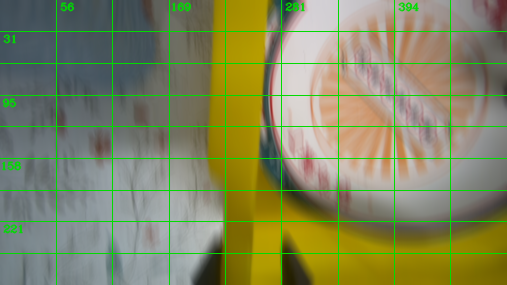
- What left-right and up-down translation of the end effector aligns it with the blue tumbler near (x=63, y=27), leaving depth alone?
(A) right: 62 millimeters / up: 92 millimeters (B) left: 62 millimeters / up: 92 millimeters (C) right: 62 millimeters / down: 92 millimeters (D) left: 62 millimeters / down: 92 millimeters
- (B) left: 62 millimeters / up: 92 millimeters
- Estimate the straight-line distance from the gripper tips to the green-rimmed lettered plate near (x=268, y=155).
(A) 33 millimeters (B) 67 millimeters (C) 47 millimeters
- (B) 67 millimeters
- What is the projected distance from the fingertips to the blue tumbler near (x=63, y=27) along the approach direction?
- 13 millimeters
